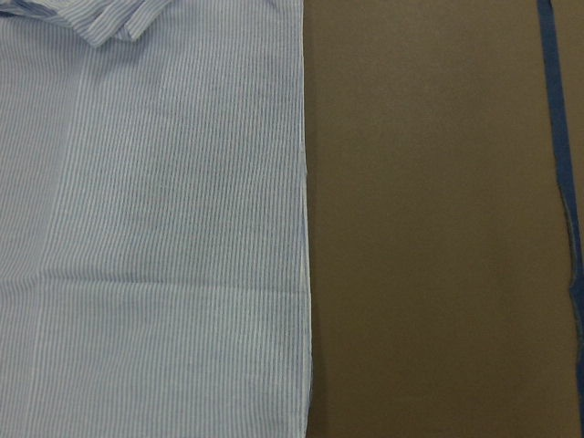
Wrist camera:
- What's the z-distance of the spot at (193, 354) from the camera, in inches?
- Approx. 9.3 inches.
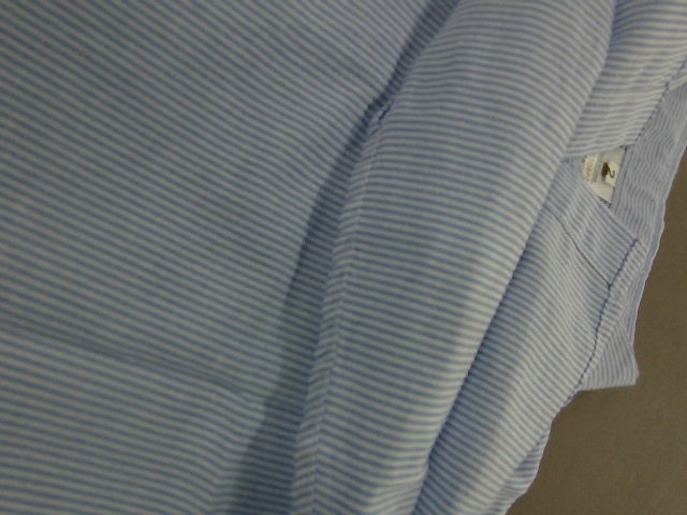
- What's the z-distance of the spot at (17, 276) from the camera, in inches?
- Approx. 4.7 inches.
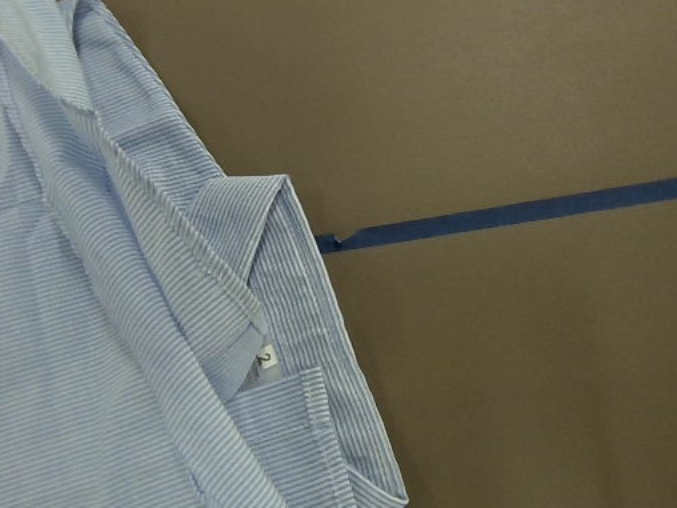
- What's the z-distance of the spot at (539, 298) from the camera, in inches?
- Approx. 11.1 inches.
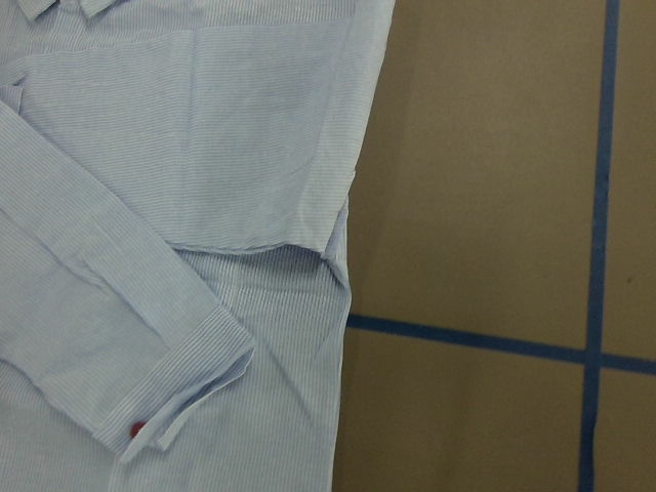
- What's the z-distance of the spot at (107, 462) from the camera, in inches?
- Approx. 12.7 inches.
